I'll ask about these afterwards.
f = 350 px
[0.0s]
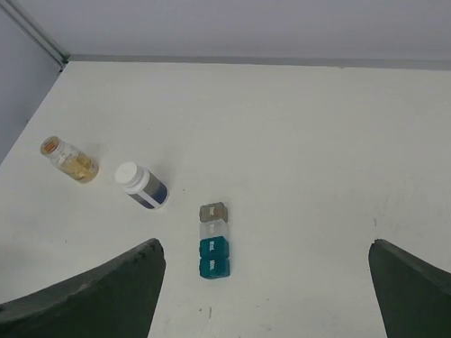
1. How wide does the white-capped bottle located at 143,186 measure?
Edge to edge, the white-capped bottle located at 143,186 spans 5.1 cm.
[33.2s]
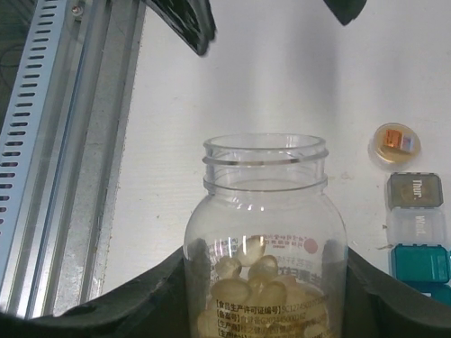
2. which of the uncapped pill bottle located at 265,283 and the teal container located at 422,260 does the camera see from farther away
Ranking the uncapped pill bottle located at 265,283 and the teal container located at 422,260 by depth, the farther comes out as the teal container.
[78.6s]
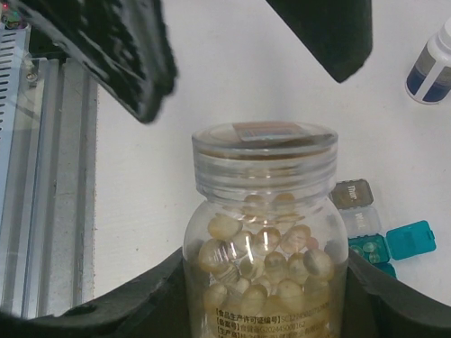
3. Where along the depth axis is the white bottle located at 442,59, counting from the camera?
The range from the camera to the white bottle located at 442,59 is 36.0 cm.
